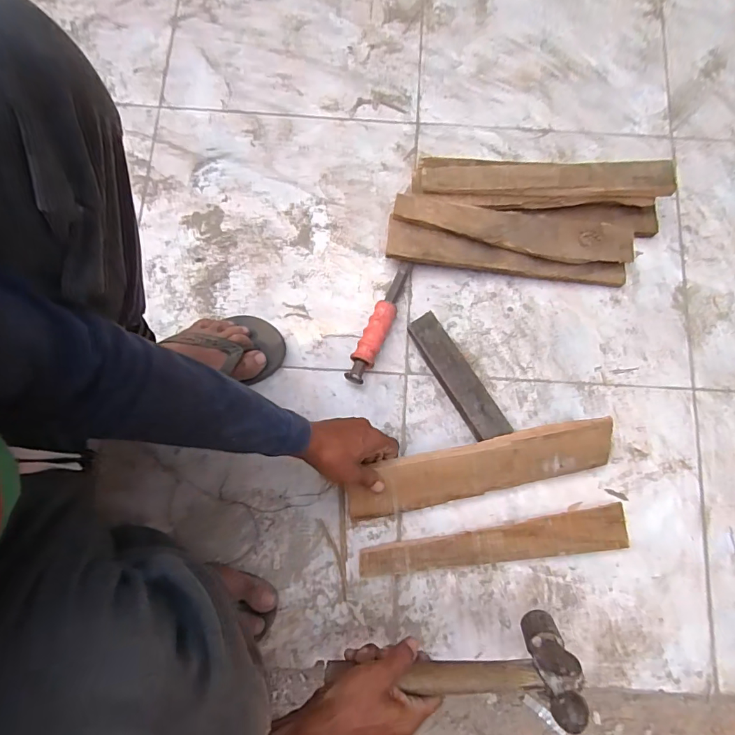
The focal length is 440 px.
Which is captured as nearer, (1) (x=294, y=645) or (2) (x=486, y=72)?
(1) (x=294, y=645)

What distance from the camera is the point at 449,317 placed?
633mm

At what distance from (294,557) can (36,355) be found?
398 mm

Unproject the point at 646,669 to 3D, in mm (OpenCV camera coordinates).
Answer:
(347, 376, 519)

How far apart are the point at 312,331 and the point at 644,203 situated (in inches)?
19.66

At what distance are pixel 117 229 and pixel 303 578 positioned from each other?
442 millimetres

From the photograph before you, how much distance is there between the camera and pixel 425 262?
0.624 metres

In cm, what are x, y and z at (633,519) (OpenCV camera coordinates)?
(35.2, 20.1, 56.2)

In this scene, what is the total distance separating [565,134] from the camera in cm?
69.9

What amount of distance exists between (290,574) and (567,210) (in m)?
0.621

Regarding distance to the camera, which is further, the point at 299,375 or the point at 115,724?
the point at 299,375

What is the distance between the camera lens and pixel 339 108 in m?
0.719

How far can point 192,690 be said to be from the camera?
191 millimetres

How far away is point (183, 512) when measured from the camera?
1.897ft

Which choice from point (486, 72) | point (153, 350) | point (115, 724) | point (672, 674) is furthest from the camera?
point (486, 72)

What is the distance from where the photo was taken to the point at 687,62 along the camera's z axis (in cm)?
73.6

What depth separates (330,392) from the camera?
0.606m

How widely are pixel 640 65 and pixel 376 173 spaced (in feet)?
1.592

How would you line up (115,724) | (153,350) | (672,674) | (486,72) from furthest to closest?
(486,72), (672,674), (153,350), (115,724)

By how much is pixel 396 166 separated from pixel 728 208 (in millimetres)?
513

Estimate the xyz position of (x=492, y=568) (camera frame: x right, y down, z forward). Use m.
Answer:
(0.161, 0.259, 0.551)

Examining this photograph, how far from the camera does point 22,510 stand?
327 mm

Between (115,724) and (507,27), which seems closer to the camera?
(115,724)
